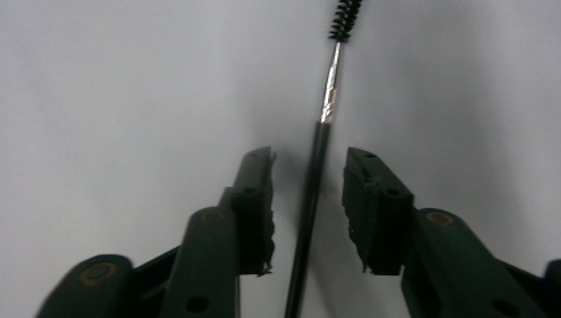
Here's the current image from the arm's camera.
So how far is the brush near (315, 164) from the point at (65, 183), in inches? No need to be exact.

4 inches

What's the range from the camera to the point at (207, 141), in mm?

114 millimeters

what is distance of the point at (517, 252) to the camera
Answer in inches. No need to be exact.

5 inches

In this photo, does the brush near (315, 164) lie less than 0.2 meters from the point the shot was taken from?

yes

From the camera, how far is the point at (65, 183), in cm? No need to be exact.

12 centimeters

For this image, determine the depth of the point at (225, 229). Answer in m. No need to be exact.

0.06 meters

